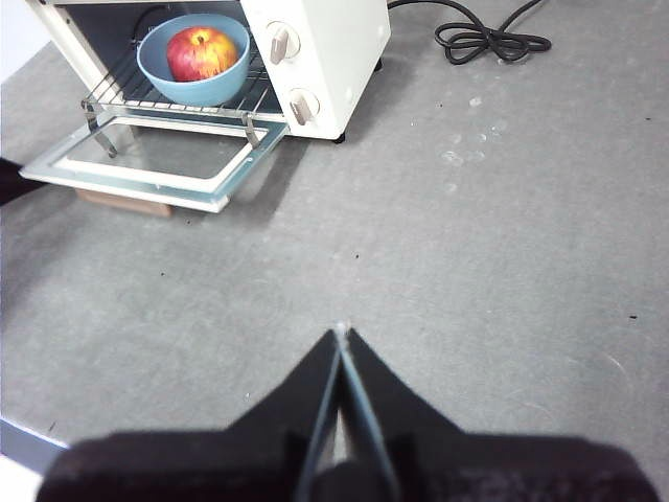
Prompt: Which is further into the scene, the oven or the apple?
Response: The oven.

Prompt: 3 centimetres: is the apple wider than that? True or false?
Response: True.

